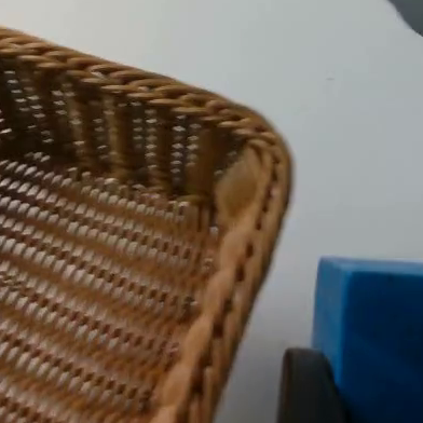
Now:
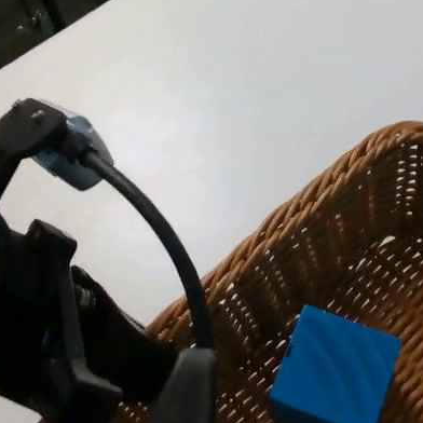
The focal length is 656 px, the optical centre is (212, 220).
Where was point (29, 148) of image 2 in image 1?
moved
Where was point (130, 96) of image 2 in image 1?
out of view
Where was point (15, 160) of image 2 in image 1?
moved
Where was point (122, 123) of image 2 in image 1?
out of view
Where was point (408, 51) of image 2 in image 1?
[121, 11]
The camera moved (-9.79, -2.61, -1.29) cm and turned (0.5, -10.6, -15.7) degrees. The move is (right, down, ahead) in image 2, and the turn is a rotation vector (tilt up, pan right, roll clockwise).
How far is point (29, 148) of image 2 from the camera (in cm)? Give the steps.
In image 1: it moved, so can't triangulate
Depth: about 25.6 cm
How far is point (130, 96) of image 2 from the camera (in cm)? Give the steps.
In image 1: out of view, so can't triangulate
Depth: about 61.9 cm
